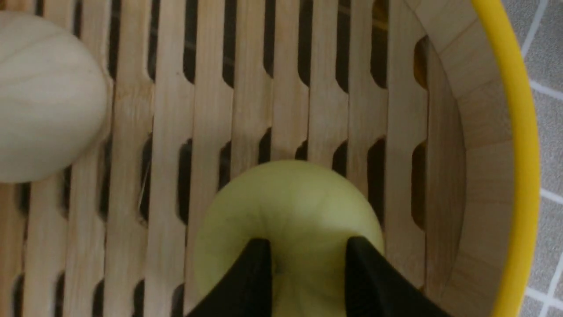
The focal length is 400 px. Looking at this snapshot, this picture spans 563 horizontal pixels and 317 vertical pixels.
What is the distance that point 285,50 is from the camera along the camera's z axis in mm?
157

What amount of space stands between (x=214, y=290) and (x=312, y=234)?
4.2cm

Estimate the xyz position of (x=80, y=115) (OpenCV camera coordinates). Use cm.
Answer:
(-7.5, -1.8, 14.3)

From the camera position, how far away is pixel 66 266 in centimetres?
15.1

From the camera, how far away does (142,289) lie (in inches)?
5.92

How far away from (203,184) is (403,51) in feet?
0.30

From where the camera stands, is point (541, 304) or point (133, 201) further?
point (541, 304)

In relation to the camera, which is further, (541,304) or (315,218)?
(541,304)

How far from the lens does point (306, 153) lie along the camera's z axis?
154 millimetres

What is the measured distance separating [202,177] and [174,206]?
0.049 ft

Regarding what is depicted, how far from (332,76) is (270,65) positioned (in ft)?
0.08

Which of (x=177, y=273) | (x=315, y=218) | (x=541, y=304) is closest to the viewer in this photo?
(x=315, y=218)

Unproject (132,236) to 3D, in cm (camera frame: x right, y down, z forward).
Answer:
(-5.9, 2.7, 15.1)

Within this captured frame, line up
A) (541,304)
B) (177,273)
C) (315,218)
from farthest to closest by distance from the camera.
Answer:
(541,304) > (177,273) > (315,218)

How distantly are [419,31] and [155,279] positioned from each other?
0.454 ft

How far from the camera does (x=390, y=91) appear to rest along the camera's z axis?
0.15 meters

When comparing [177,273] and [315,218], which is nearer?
[315,218]

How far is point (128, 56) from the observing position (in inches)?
6.10

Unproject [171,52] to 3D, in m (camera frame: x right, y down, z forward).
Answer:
(-0.046, -0.044, 0.156)

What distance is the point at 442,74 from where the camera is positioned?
0.15 m

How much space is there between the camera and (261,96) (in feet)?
0.50

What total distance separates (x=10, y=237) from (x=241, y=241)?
93 mm

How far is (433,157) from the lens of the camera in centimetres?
15.4
